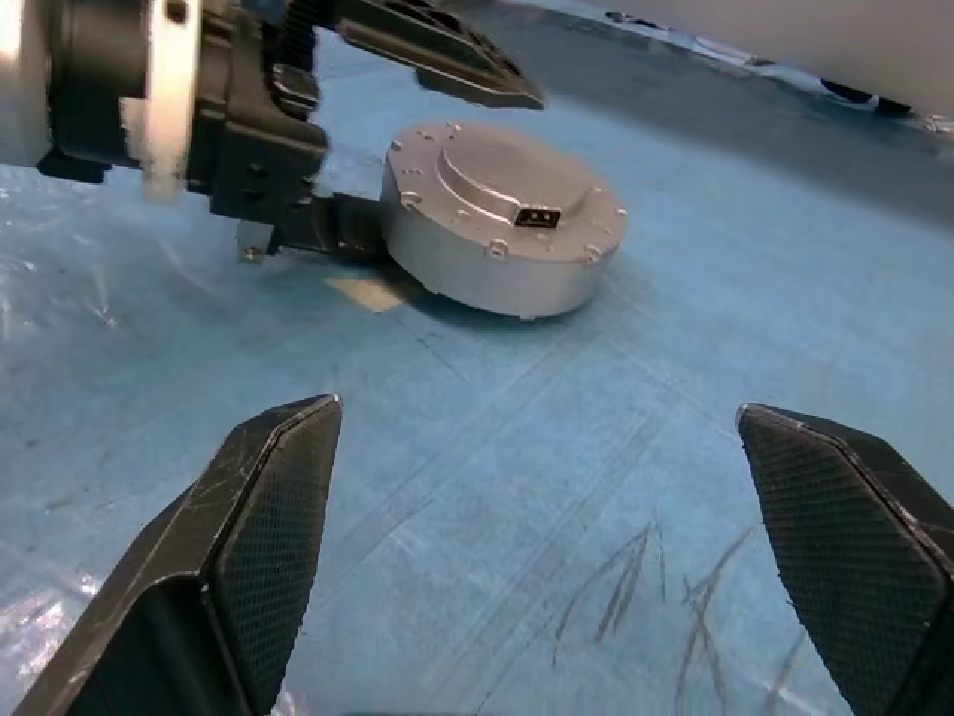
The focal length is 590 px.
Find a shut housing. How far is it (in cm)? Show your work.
Pixel: (504, 218)
Endpoints: (382, 177), (609, 263)
Apparent size = sqrt((609 - 382)^2 + (263 - 177)^2) = 243 px
Real size ≈ 8.9 cm
Distance from the camera = focal length * real size / apparent size = 590 * 8.9 / 243 = 21.6 cm
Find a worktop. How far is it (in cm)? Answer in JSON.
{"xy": [626, 491], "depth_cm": 16.8}
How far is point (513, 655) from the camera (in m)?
0.13
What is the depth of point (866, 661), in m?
0.07
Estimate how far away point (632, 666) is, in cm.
13.1
